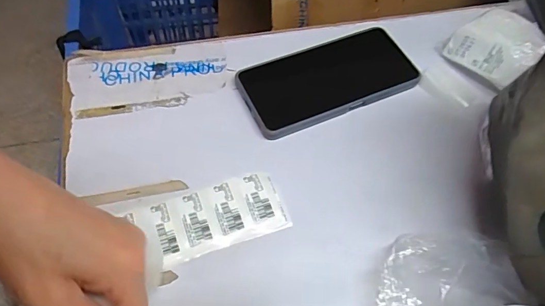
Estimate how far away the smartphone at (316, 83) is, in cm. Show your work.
Edges: (248, 108), (401, 50)
Physical span across the view ≈ 15.7 cm
Apparent span = √((401 − 248)² + (108 − 50)²) = 164 px
Focal length ≈ 390 px
Depth = focal length × physical span / apparent span = 390 × 15.7 / 164 = 37.3 cm
